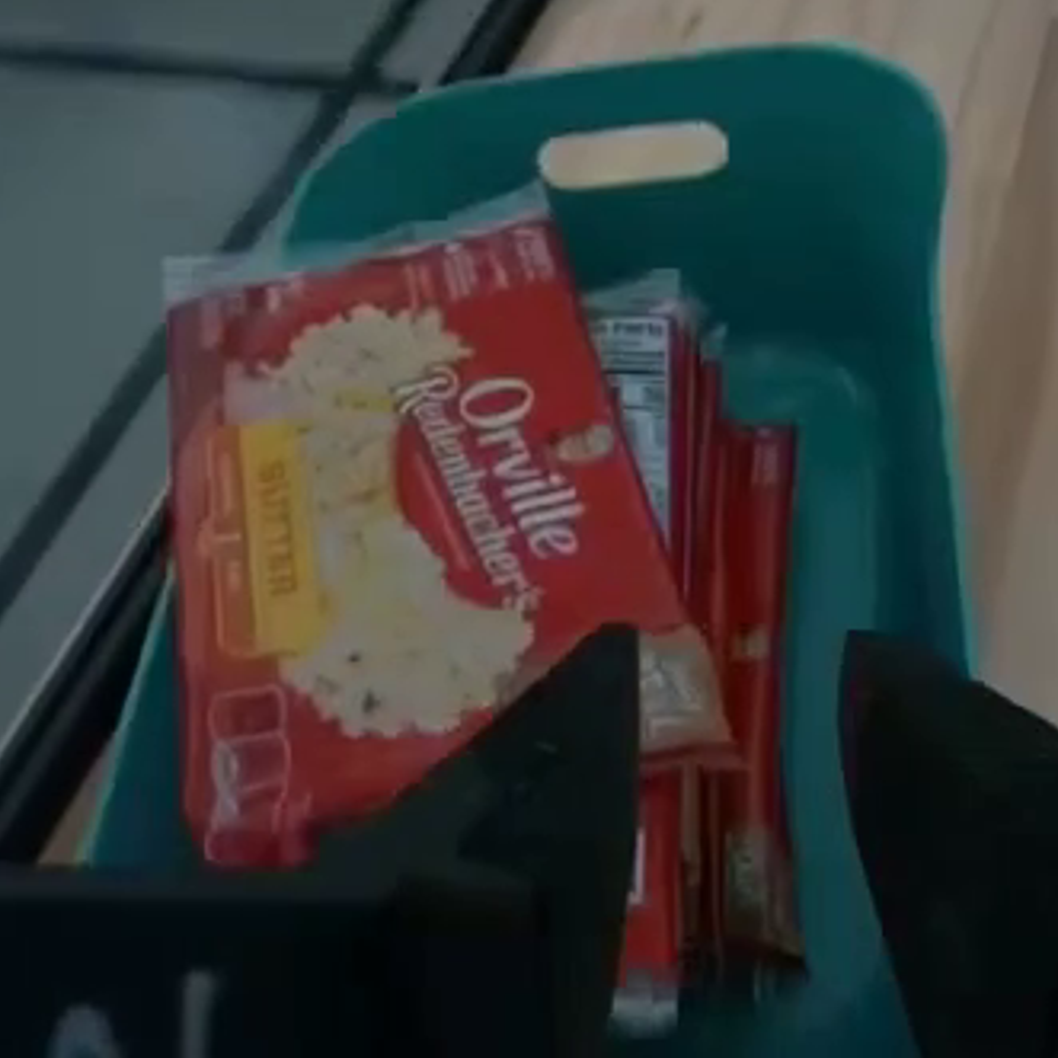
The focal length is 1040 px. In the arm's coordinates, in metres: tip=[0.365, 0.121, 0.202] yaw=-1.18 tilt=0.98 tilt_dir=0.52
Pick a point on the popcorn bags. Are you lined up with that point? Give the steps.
Popcorn bags: pixel (413, 522)
Spot straight below the gripper: (845, 995)
Error right in the image ≈ -0.080 m
Error up in the image ≈ 0.078 m
Image right, in the arm's axes = (cos(yaw), sin(yaw)) = (cos(-1.18), sin(-1.18)) = (0.381, -0.925)
Image up, in the arm's axes = (-sin(yaw), cos(yaw)) = (0.925, 0.381)
Move = error right · image right + error up · image up = -0.080 · (0.381, -0.925) + 0.078 · (0.925, 0.381) = (0.042, 0.104) m
Goal = tip + move = (0.365, 0.121) + (0.042, 0.104) = (0.407, 0.225) m
Length of the move = √(0.042² + 0.104²) = 0.112 m
Lined up (within 0.02 m)? 0.112 ≥ 0.02, so no
